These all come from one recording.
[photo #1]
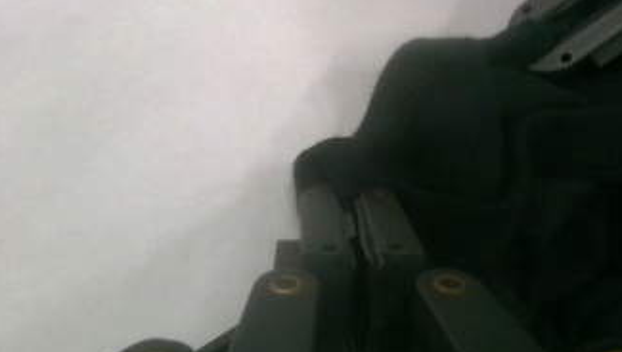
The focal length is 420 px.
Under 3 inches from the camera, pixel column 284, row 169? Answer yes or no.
No.

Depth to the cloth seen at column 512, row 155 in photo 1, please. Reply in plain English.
Depth: 4 inches.

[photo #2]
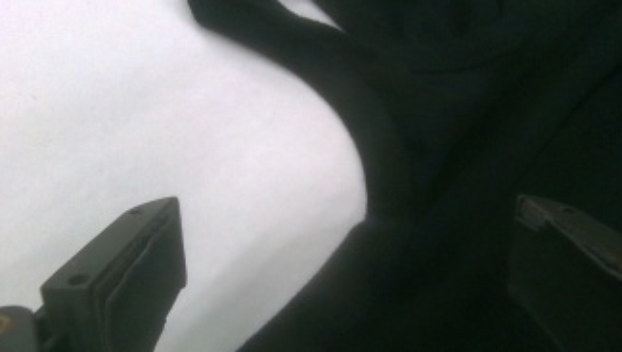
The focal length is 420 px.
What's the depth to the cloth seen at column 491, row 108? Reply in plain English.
It's about 7 inches away.

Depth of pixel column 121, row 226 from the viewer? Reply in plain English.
The depth is 3 inches.

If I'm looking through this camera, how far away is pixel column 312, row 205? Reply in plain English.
Roughly 6 inches.

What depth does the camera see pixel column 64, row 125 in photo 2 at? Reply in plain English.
Close to 6 inches.

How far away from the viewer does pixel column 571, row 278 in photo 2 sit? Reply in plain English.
Approximately 3 inches.

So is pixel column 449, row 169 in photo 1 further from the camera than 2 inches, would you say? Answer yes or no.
Yes.

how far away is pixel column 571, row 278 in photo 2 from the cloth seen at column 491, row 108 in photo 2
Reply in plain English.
They're about 5 inches apart.

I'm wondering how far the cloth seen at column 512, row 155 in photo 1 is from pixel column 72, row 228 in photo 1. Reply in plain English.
~4 inches

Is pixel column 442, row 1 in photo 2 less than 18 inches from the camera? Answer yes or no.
Yes.

